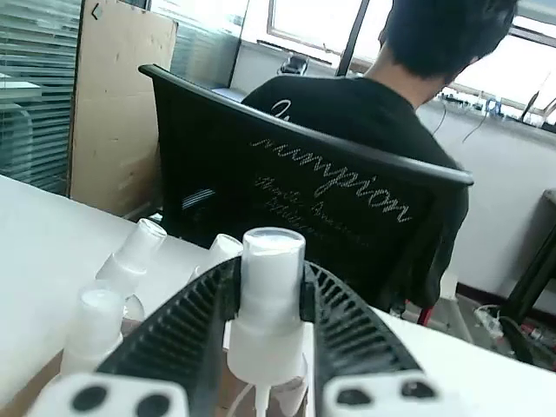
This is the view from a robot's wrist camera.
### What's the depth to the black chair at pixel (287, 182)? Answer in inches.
23.3 in

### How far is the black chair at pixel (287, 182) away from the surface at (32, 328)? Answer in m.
0.365 m

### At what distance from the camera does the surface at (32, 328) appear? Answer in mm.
340 mm

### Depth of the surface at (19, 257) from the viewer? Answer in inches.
16.6 in

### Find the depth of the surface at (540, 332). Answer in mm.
1988 mm

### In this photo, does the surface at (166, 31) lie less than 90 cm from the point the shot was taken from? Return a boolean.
False

